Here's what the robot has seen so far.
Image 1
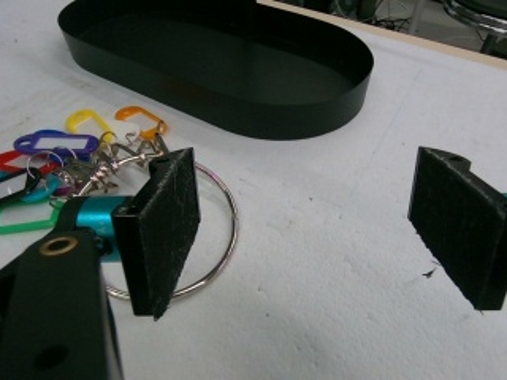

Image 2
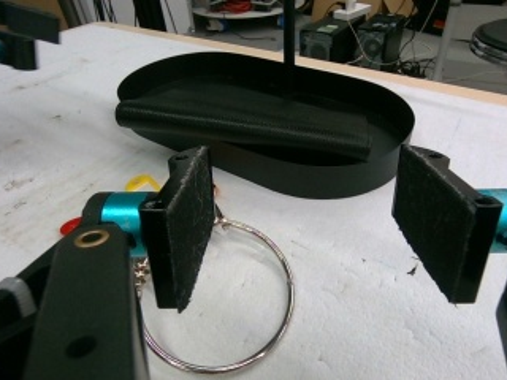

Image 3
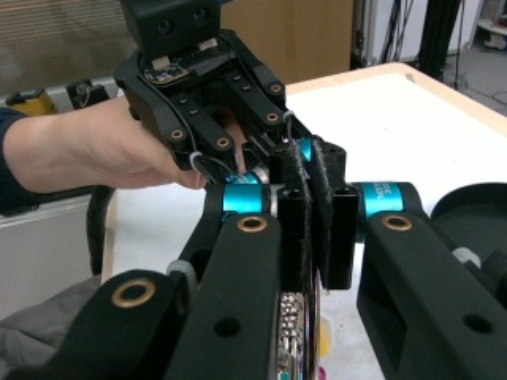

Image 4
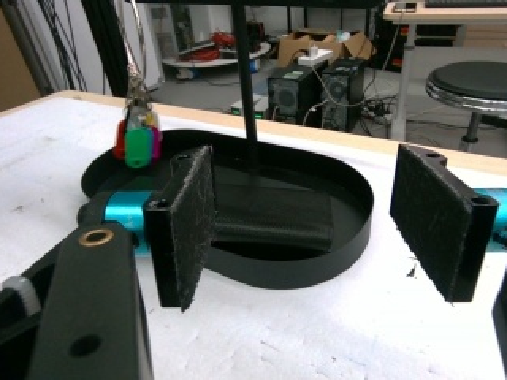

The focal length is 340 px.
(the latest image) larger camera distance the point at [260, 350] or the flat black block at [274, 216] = the flat black block at [274, 216]
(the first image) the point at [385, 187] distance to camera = 8 in
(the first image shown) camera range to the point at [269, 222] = 8 in
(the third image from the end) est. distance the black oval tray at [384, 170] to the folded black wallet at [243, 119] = 4 in
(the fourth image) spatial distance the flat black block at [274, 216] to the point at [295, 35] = 103 in
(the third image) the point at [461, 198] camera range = 13 in
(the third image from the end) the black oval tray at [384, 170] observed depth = 9 in
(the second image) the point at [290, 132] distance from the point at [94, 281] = 7 in
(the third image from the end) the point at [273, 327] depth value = 7 in
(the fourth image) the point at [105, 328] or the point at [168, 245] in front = the point at [105, 328]
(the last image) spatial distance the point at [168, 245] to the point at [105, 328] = 1 in
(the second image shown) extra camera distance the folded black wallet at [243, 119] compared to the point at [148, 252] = 6 in
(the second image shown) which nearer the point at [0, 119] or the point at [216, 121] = the point at [216, 121]
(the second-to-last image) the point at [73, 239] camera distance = 53 in
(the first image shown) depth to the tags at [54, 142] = 9 in
